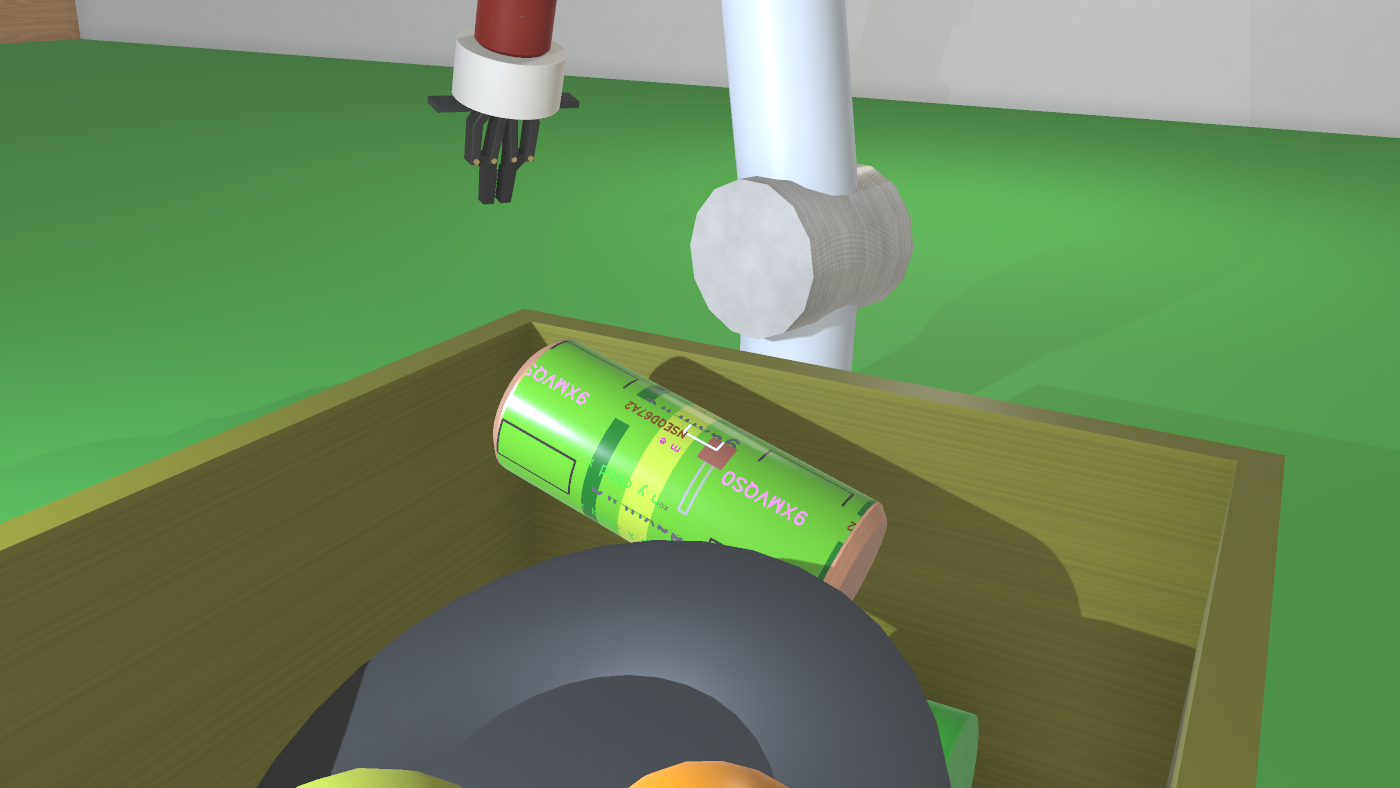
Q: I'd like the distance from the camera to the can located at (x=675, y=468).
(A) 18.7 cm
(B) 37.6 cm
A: B
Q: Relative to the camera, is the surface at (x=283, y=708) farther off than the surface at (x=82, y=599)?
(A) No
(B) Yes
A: B
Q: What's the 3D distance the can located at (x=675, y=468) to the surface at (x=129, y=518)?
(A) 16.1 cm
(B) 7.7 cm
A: A
